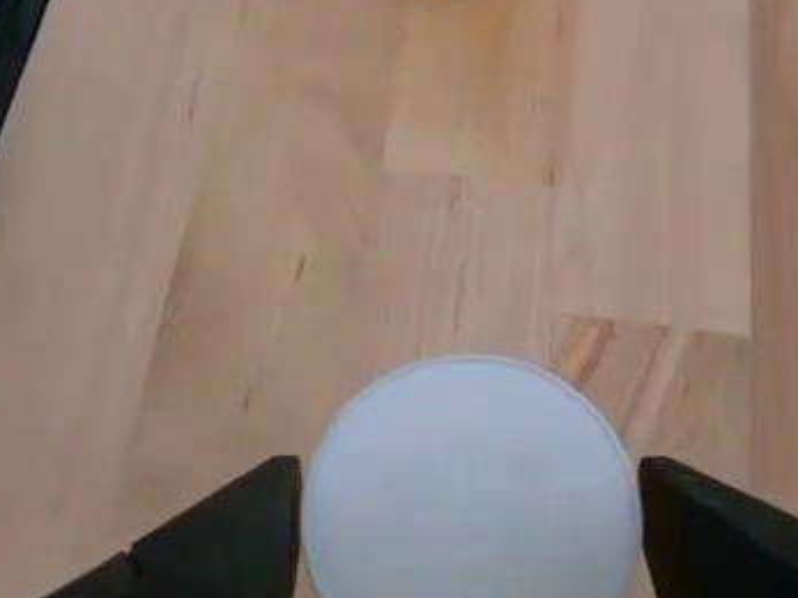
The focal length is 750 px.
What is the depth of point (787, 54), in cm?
19.7
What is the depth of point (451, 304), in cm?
17.6
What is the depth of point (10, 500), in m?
0.163
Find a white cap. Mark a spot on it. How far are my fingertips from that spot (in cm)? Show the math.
Where the fingertips would meet: at (478, 483), depth ~ 10.9 cm
White cap: at (472, 497), depth ~ 9.7 cm
Ahead = object depth - fingertip depth = 9.7 - 10.9 = -1.2 cm
Right of the fingertips ~ -0.2 cm
Down from the fingertips ~ 0.0 cm
Straight-line distance = sqrt(ahead**2 + right**2 + down**2) = sqrt((-1.2)**2 + (-0.2)**2 + 0.0**2) = 1.2 cm
